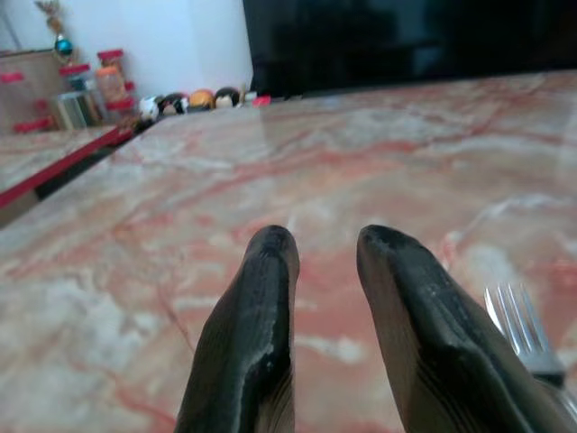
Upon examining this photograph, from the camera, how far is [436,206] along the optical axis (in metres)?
0.327

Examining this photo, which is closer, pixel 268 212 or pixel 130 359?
pixel 130 359

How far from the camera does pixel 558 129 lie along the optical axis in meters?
0.451

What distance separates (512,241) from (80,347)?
310 millimetres

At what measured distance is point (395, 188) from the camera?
0.368 meters

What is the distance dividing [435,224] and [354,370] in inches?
6.23

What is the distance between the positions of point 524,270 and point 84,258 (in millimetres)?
356

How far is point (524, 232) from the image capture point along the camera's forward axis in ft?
0.906

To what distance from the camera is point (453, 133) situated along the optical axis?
48.7 cm

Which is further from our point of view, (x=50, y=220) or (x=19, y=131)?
(x=19, y=131)

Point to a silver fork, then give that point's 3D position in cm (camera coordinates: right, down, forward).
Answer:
(521, 339), at (12.3, 6.6, 19.0)

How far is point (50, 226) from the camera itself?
0.410m

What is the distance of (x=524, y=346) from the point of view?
0.610 feet

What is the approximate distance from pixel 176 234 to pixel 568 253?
316 mm

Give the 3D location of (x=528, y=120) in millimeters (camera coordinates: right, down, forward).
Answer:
(330, -128, 494)

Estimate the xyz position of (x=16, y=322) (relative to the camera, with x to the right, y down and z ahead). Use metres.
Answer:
(-0.199, 0.080, 0.268)

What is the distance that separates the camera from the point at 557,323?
200 millimetres

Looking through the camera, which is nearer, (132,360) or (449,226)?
(132,360)
